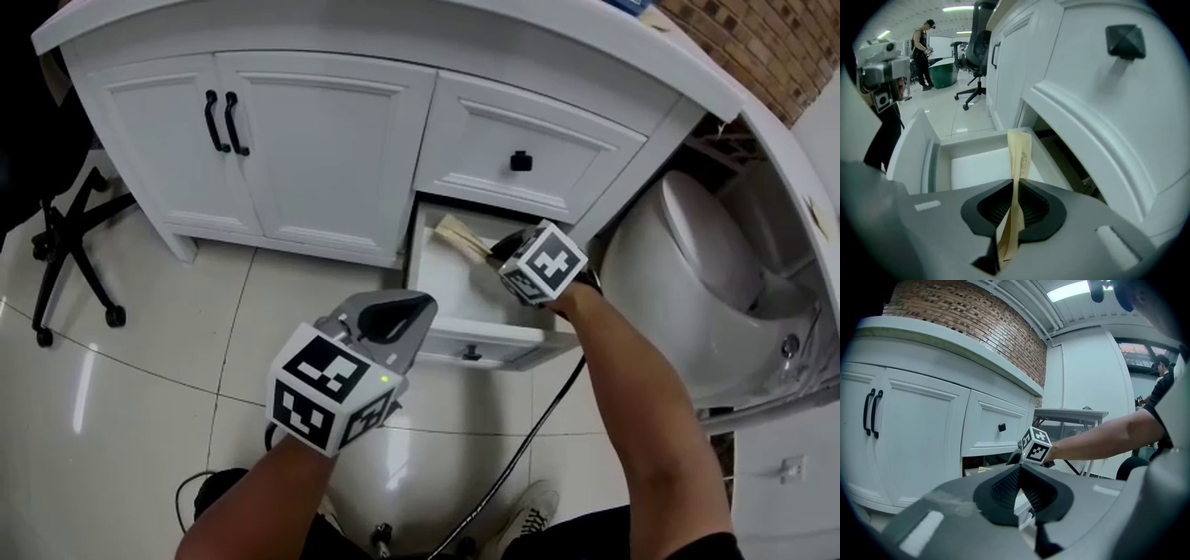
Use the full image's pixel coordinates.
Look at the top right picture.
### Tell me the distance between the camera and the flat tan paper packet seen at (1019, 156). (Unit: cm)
11.8

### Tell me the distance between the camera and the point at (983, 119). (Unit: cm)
78.2

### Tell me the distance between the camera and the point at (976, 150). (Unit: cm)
19.5

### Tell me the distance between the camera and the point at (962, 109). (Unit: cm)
85.0

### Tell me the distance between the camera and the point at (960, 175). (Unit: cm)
16.2

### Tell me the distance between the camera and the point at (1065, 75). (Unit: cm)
7.0

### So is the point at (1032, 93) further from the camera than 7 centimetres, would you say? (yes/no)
Yes.

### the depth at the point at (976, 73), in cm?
79.1

